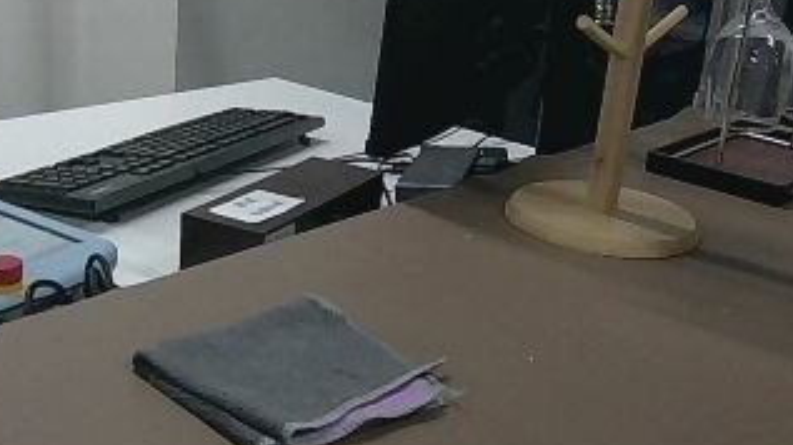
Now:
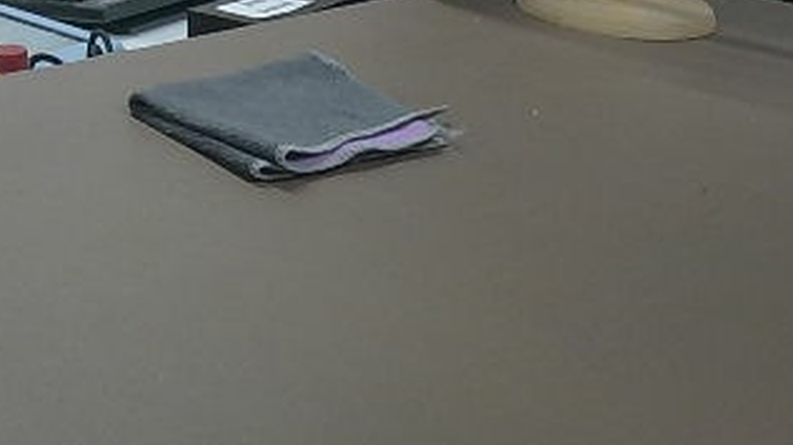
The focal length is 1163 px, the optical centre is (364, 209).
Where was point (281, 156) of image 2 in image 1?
[287, 434]
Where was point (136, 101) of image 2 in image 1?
[140, 359]
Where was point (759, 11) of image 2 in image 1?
[740, 217]
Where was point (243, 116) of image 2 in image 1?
[246, 379]
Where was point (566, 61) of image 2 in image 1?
[557, 288]
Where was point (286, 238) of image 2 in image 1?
out of view
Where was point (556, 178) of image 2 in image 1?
out of view
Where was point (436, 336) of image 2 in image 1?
out of view
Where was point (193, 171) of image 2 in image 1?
out of view
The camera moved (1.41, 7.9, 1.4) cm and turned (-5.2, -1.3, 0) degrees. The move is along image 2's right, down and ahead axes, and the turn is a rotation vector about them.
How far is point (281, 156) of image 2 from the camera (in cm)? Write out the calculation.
In image 1: (287, 434)
Lens distortion: small
Without the rotation = (287, 434) rotated by (5.2, 1.3, 0) degrees = (314, 326)
Shift in y = 326 − 156 = 170 px
Pixels from centre = 326 − 209 = 117 px
Depth = (focal length × move down − pixels from centre × move ahead) / shift = (1163 × 7.9 − 117 × 1.4) / 170 = (9187.7 − 163.8) / 170 = 9023.9 / 170 = 53.1 cm
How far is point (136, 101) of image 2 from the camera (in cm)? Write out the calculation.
In image 1: (140, 359)
Lens distortion: small
Without the rotation = (140, 359) rotated by (5.2, 1.3, 0) degrees = (169, 252)
Shift in y = 252 − 101 = 151 px
Pixels from centre = 252 − 209 = 43 px
Depth = (focal length × move down − pixels from centre × move ahead) / shift = (1163 × 7.9 − 43 × 1.4) / 151 = (9187.7 − 60.2) / 151 = 9127.5 / 151 = 60.4 cm
